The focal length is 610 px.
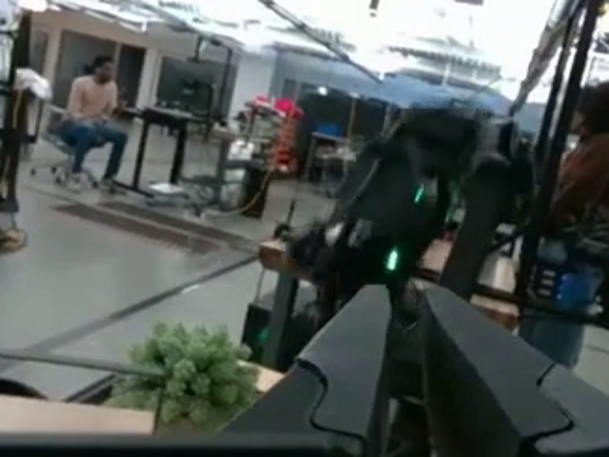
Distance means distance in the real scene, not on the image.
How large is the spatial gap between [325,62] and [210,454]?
5403mm

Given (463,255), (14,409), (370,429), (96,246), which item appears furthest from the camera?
(96,246)

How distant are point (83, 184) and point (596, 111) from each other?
4538mm

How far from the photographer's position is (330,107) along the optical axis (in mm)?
5275

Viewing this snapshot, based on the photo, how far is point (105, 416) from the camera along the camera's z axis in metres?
0.445

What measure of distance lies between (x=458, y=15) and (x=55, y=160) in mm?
3761

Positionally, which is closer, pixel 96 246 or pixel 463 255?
pixel 463 255

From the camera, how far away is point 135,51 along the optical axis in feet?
17.811

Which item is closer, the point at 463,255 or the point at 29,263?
the point at 463,255

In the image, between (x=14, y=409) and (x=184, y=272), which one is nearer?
(x=14, y=409)

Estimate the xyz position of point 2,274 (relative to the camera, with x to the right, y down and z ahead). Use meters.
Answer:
(-1.612, 0.243, 3.415)

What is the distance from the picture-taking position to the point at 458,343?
78 millimetres

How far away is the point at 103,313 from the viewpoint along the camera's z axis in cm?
314.8

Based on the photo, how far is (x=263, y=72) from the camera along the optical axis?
536.6 centimetres

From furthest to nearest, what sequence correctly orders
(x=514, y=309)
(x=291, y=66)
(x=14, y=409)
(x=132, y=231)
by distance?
(x=291, y=66), (x=132, y=231), (x=514, y=309), (x=14, y=409)

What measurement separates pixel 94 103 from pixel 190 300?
8.284 ft

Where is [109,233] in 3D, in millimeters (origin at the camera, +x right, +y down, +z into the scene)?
(-1400, 30, 4543)

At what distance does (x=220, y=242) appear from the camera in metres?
4.881

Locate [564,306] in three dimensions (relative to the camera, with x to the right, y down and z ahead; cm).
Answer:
(75.1, 22.4, 169.2)

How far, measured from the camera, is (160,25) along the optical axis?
212.10 inches

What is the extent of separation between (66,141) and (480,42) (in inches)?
141.75

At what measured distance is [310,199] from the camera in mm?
5432

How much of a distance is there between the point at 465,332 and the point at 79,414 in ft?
1.373
